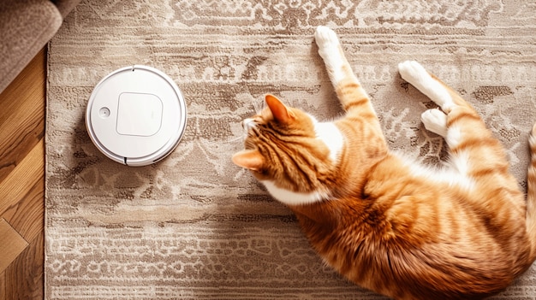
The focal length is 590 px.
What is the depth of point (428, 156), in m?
1.982
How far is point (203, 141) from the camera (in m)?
2.014
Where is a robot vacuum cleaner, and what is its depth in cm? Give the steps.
Pixel: (136, 115)
Opposite edges: (98, 149), (174, 82)
Size in pixels = sqrt((174 - 98)^2 + (149 - 82)^2) = 101 px
Physical size ≈ 33.0 cm
Depth = focal length * physical size / size in pixels = 590 * 33.0 / 101 = 192.8 cm
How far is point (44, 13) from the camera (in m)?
1.503
